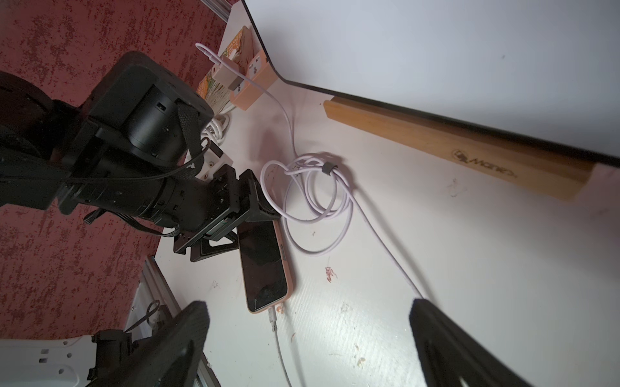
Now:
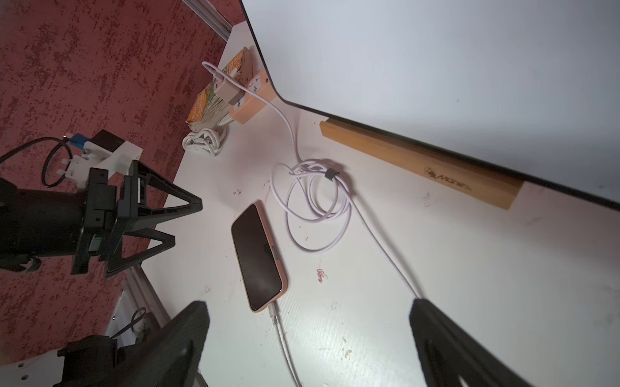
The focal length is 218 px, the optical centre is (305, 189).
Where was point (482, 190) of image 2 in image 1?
[532, 177]
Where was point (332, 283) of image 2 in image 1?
[341, 283]
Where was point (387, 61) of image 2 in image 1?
[404, 13]
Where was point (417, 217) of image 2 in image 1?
[440, 210]
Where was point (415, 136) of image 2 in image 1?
[439, 112]
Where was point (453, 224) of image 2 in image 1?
[487, 218]
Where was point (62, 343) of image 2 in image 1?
[87, 332]
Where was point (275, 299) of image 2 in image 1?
[283, 300]
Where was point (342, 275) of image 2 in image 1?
[353, 275]
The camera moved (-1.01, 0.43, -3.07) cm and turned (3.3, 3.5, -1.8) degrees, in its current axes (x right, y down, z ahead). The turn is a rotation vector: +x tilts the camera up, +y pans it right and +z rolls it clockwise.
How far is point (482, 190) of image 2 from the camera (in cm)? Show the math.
Same point in image 1: (532, 177)
Lens distortion: small
Corrected for the turn = (532, 177) rotated by (-3.3, -3.5, 1.8) degrees = (506, 196)
Parallax in x = 506 - 482 = 24 px
Pixels from centre = 506 - 305 = 201 px
Depth = (focal length × move right - pixels from centre × move ahead) / parallax = (218 × (-1.01) - 201 × (-3.07)) / 24 = (-220.18 - (-617.07)) / 24 = 396.89 / 24 = 16.5 cm
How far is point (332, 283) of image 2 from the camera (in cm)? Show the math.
Same point in image 1: (341, 283)
Lens distortion: small, but non-square pixels can throw off triangulation
Estimated depth ≈ 27.0 cm
